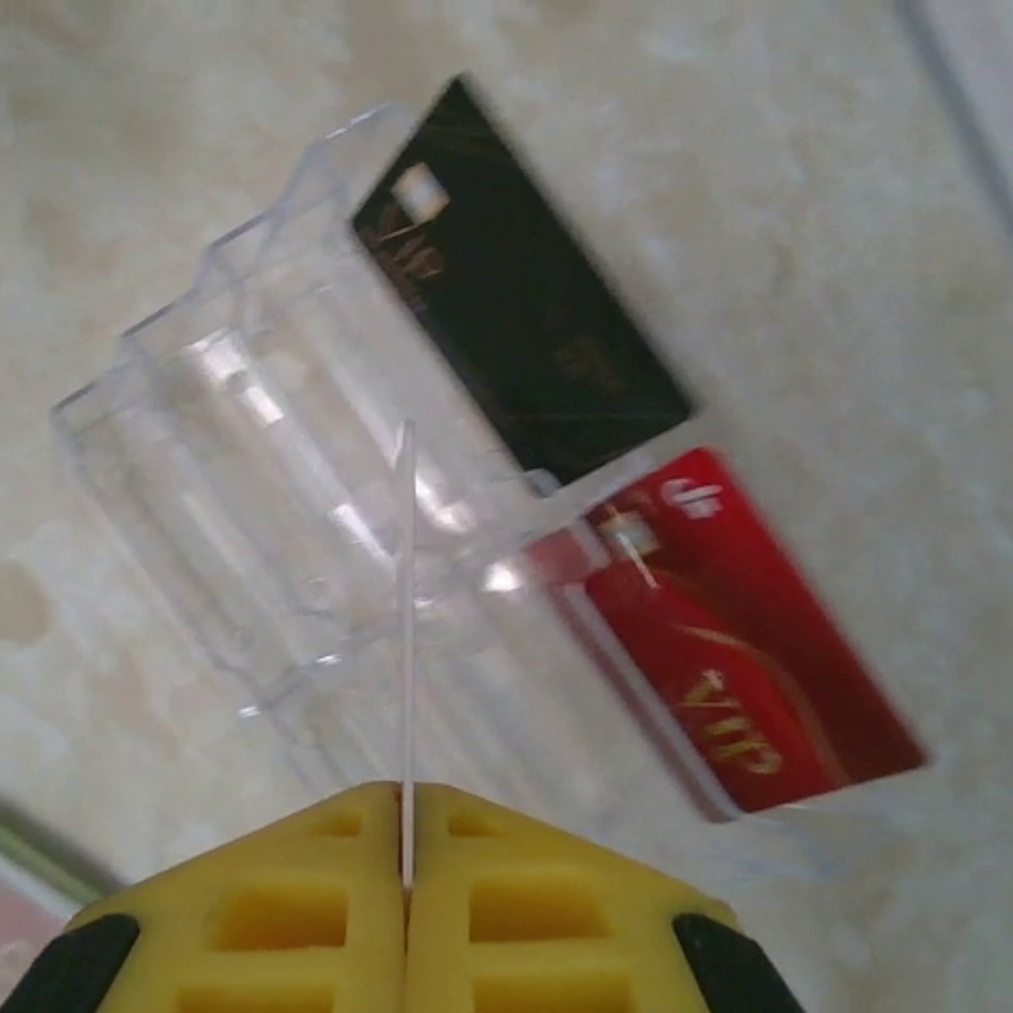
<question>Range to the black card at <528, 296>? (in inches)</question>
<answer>Maybe 7.2 inches.</answer>
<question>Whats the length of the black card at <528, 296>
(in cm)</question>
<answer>Roughly 8.5 centimeters at its longest.</answer>
